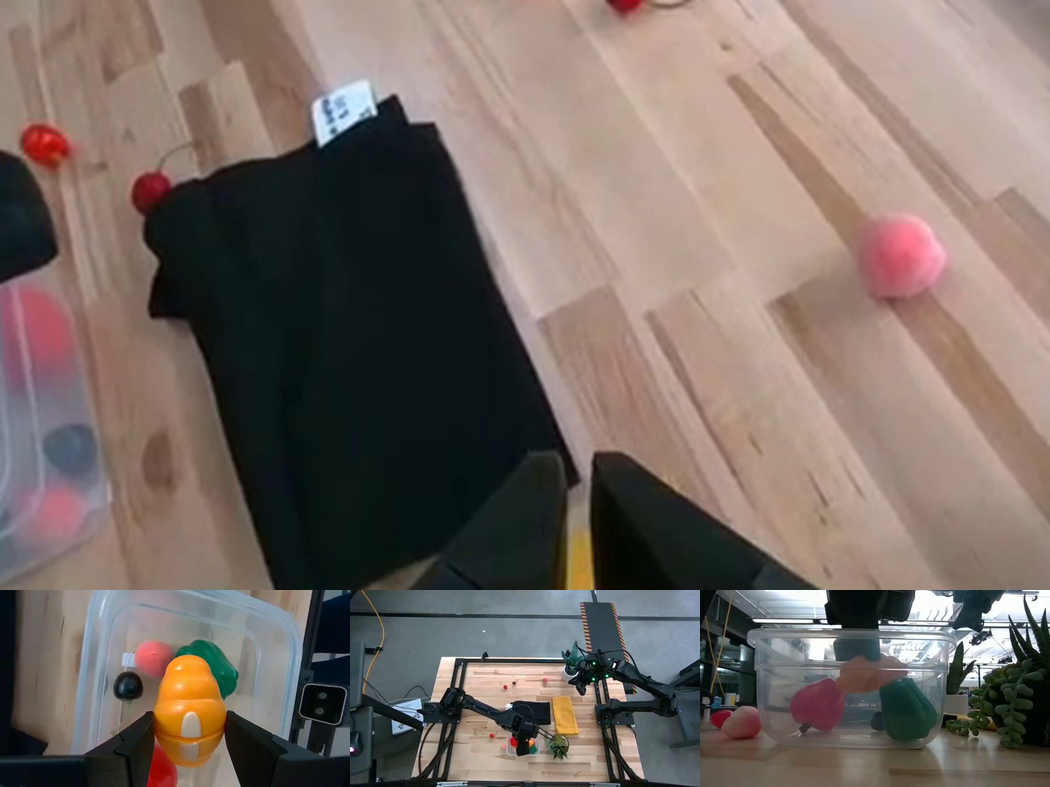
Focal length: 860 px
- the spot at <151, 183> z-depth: 0.47 m
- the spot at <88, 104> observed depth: 0.54 m
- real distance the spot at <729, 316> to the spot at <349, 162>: 0.21 m
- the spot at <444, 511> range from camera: 0.35 m
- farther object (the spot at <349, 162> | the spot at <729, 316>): The spot at <349, 162>
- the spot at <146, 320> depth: 0.46 m
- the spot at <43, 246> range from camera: 0.33 m
